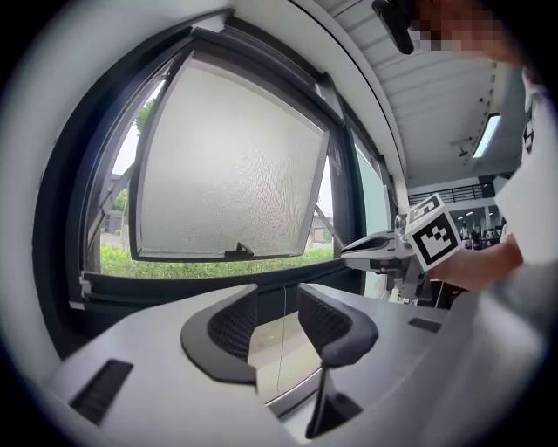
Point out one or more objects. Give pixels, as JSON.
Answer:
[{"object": "thin pale cord", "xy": [283, 336]}]

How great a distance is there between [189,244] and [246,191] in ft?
1.018

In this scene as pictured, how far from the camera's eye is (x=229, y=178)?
19.01 inches

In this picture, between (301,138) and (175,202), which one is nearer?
(175,202)

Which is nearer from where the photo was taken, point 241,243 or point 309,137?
point 241,243

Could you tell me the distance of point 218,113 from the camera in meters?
0.387

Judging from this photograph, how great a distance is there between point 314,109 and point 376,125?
149.8cm

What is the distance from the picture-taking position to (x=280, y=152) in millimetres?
580

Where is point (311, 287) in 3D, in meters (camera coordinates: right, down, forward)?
(0.025, 0.048, 0.089)

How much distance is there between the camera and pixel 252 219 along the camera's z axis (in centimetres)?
57.9

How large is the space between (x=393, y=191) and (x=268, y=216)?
329.1cm

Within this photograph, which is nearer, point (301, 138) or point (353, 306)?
point (353, 306)

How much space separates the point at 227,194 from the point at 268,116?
1.304 feet

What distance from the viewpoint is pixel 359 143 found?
4.324ft

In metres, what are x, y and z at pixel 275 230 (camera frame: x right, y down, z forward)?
(-0.013, 0.041, 0.664)

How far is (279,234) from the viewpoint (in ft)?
2.251

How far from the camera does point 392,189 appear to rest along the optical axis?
241.5 cm

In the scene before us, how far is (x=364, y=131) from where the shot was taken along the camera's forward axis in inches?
53.95
